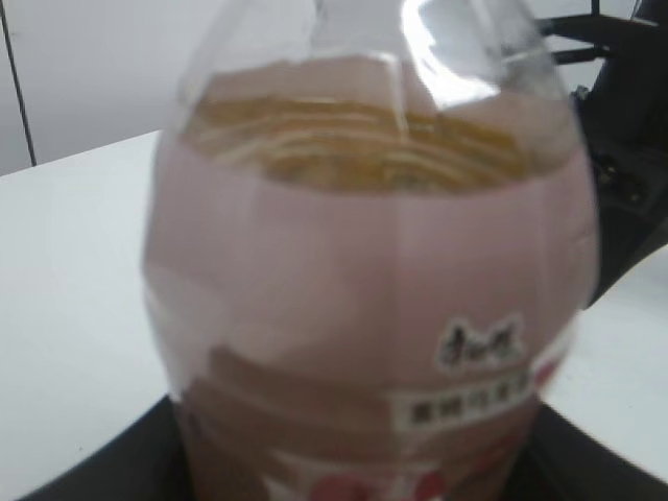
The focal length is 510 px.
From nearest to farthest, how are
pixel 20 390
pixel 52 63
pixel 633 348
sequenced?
pixel 20 390 < pixel 633 348 < pixel 52 63

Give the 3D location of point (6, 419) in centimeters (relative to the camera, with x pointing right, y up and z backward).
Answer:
(-12.5, -7.1, -19.7)

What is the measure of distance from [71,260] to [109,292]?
0.04 m

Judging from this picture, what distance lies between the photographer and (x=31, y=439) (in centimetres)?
19.0

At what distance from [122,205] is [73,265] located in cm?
7.6

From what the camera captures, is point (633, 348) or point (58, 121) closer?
point (633, 348)

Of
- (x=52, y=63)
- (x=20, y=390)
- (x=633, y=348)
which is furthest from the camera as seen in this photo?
(x=52, y=63)

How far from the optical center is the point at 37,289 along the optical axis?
0.27 metres

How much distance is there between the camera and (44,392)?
20.9 cm

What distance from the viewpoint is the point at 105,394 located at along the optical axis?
0.21 m

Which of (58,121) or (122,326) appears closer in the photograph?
(122,326)

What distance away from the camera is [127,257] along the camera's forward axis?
30.0 centimetres

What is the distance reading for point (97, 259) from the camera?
29.5 cm

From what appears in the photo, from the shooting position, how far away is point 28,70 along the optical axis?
1.599 feet

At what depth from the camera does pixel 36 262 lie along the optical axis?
0.939 feet

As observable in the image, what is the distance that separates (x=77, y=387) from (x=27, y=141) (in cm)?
38.2

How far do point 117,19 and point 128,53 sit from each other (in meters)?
0.03

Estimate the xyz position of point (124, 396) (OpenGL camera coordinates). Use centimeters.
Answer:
(-8.6, -6.7, -21.2)

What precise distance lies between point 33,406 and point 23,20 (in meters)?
0.41

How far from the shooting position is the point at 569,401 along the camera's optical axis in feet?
0.76

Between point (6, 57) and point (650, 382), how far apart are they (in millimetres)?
543

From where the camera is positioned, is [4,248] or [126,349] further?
[4,248]

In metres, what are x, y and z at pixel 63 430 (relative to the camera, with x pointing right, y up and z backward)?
(-0.102, -0.074, -0.195)
